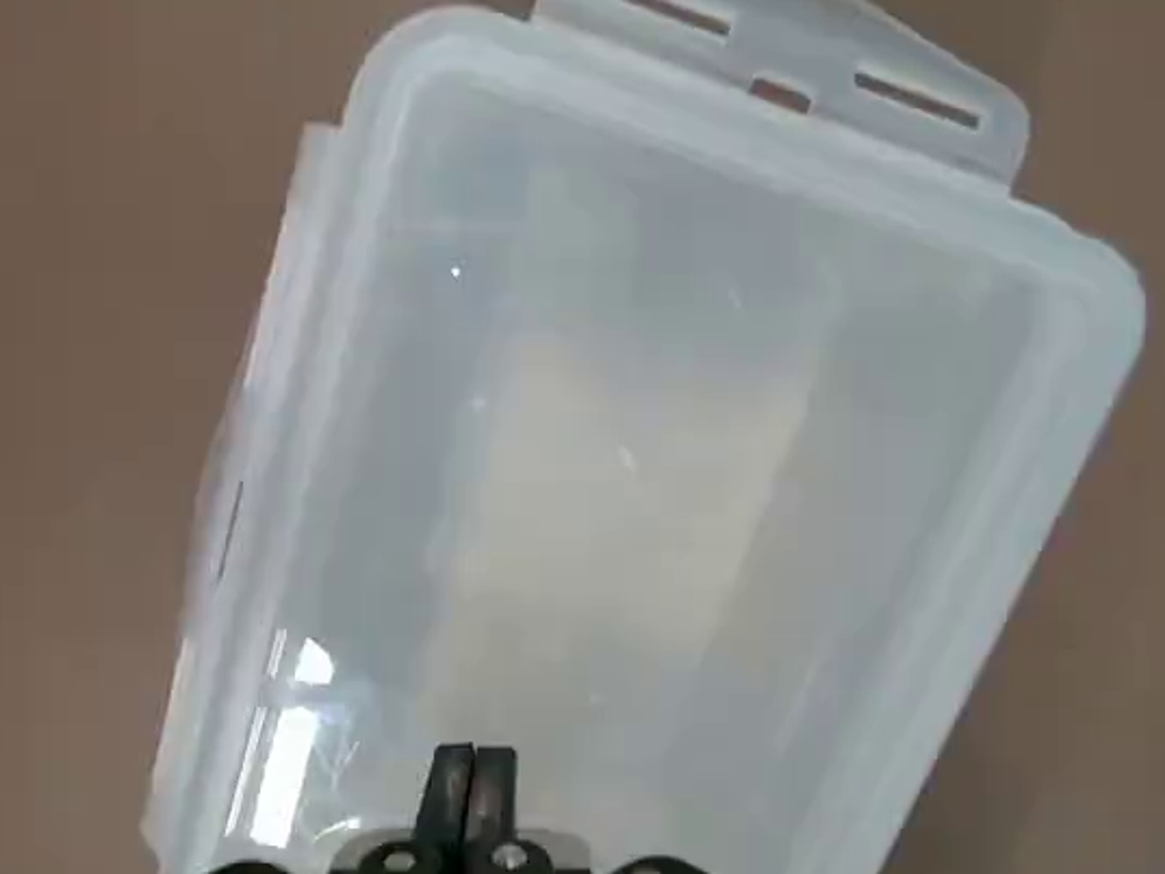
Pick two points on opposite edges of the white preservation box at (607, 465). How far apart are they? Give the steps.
Physical span ≈ 21.9 cm
Edges: (247, 362), (1021, 584)
Apparent span = sqrt((1021 - 247)^2 + (584 - 362)^2) = 805 px
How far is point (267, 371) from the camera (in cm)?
20.6
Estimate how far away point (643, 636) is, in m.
0.296
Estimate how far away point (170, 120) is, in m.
0.259
